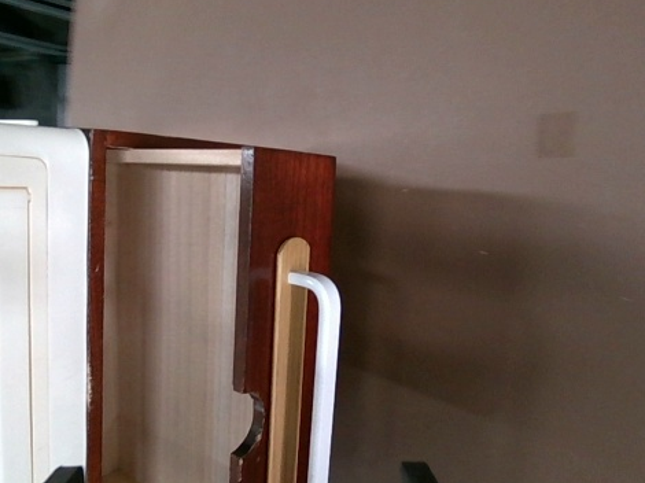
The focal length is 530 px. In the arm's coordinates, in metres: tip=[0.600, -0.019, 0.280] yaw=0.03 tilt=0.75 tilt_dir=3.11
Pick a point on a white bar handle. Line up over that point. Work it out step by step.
White bar handle: pixel (324, 390)
Where the gripper would land: (530, 310)
Offset right in the image ≈ -0.071 m
Offset up in the image ≈ -0.035 m
Image right, in the arm's axes = (cos(yaw), sin(yaw)) = (cos(0.03), sin(0.03)) = (1.000, 0.030)
Image up, in the arm's axes = (-sin(yaw), cos(yaw)) = (-0.030, 1.000)
Move = offset right × image right + offset up × image up = -0.071 × (1.000, 0.030) + (-0.035) × (-0.030, 1.000) = (-0.070, -0.037) m
New position = tip + move = (0.600, -0.019) + (-0.070, -0.037) = (0.530, -0.056) m
Distance to move = √((-0.070)² + (-0.037)²) = 0.079 m
Lined up before the move (within 0.02 m)? 0.079 ≥ 0.02, so no
